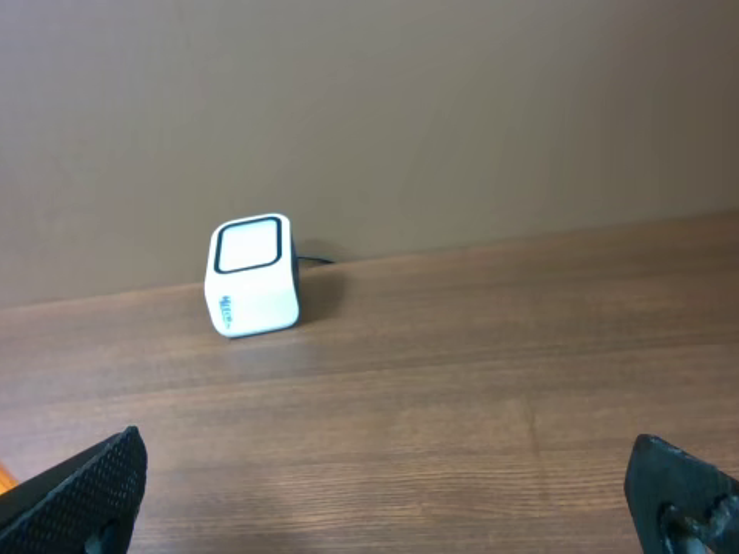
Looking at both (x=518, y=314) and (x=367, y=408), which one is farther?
(x=518, y=314)

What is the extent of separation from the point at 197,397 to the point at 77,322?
28.5 cm

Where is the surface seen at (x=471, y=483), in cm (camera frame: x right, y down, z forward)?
(6.4, 12.8, 30.7)

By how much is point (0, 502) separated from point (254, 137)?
555mm

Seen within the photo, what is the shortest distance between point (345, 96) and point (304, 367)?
0.987ft

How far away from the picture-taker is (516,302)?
1.596ft

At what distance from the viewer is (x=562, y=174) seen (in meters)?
0.58

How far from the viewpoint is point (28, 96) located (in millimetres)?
576

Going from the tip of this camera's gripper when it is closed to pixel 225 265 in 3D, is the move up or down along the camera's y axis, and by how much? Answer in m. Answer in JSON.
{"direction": "up", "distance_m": 0.046}

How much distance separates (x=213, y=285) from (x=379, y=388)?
0.21m

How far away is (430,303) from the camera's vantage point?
51.3 centimetres

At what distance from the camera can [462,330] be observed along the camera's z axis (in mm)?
461

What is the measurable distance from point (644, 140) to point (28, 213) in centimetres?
75.5

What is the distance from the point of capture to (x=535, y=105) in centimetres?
54.4

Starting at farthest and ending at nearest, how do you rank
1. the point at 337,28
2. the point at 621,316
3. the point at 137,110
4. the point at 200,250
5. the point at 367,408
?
the point at 200,250 > the point at 137,110 > the point at 337,28 > the point at 621,316 > the point at 367,408

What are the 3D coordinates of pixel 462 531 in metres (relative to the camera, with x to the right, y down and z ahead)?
(0.053, 0.144, 0.279)

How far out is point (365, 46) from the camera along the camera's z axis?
0.53 metres

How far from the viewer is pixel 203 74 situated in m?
0.55

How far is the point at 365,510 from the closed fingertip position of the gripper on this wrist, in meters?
0.23

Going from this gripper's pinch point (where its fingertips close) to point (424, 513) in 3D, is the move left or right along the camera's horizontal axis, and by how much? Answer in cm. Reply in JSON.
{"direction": "right", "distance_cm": 3.0}

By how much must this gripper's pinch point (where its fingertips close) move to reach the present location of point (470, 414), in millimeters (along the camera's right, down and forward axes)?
(70, 66, 266)

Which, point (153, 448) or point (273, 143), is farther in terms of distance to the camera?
point (273, 143)

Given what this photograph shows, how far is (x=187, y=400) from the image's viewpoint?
1.443ft

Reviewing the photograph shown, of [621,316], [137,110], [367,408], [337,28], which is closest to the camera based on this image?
[367,408]

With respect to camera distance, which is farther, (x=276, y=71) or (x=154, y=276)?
(x=154, y=276)

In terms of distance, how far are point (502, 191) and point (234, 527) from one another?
452 millimetres

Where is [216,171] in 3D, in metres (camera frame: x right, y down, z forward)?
(-0.183, -0.126, 0.604)
